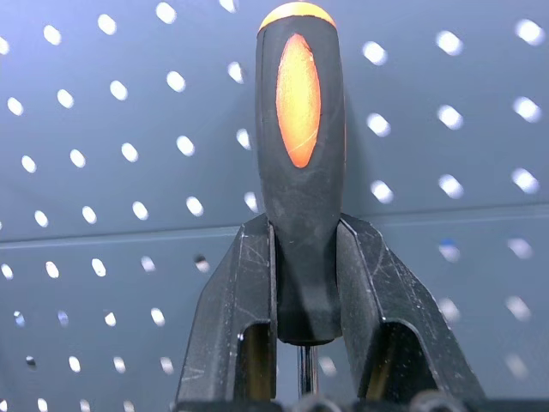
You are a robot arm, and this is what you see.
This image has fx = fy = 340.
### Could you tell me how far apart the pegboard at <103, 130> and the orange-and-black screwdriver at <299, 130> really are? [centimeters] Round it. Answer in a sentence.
I get 10cm.

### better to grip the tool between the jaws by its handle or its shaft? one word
Handle

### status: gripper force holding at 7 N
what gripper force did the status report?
The gripper force is 7 N.

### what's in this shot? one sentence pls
A black-and-orange screwdriver is between two dark gripper jaws, in front of a grey panel with rows of holes.

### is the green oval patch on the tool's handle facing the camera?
The oval patch facing the camera is orange, not green.

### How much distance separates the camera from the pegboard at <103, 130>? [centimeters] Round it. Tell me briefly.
Close to 14cm.

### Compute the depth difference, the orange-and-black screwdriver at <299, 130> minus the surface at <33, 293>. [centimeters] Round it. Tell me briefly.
Close to -8cm.

